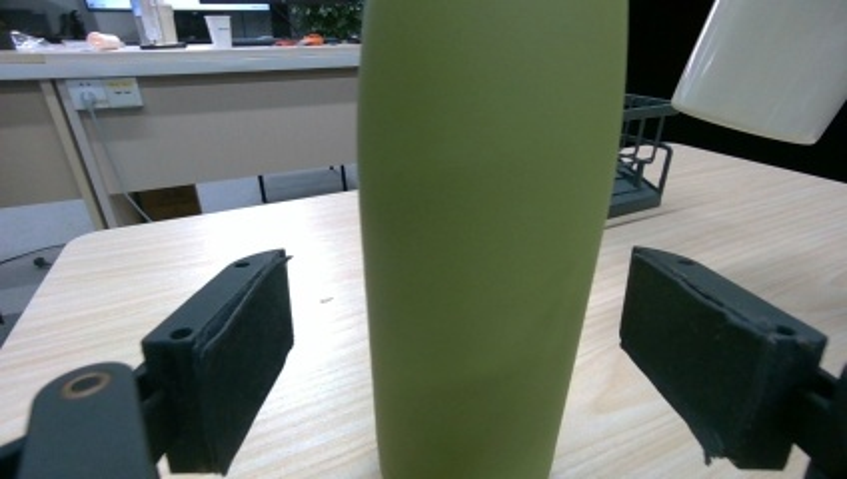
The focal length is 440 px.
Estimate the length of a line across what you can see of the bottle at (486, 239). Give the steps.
Real size ≈ 6.2 cm
Endpoints: (362, 239), (600, 239)
Apparent size = 600 - 362 = 238 px
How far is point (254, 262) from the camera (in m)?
0.091
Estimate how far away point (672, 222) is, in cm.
42.7
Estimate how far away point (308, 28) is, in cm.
189.3
